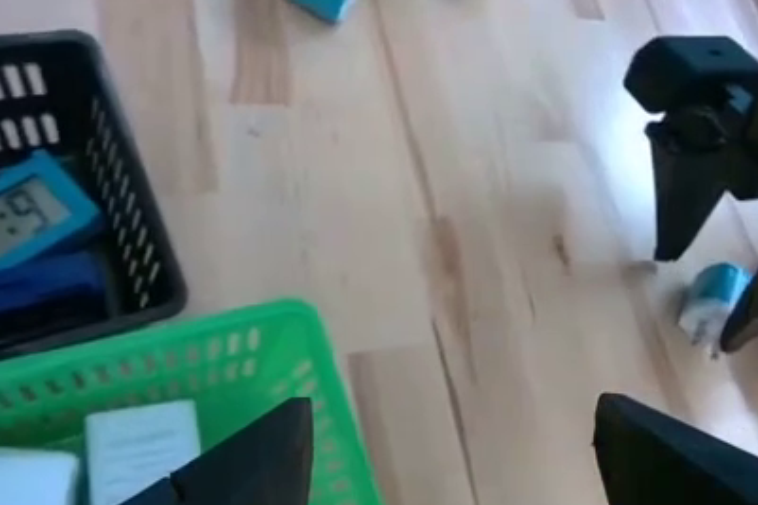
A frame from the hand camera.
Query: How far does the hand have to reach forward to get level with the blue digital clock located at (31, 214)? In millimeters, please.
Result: 132 mm in the pointing direction.
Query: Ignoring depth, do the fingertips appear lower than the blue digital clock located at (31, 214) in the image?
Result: Yes.
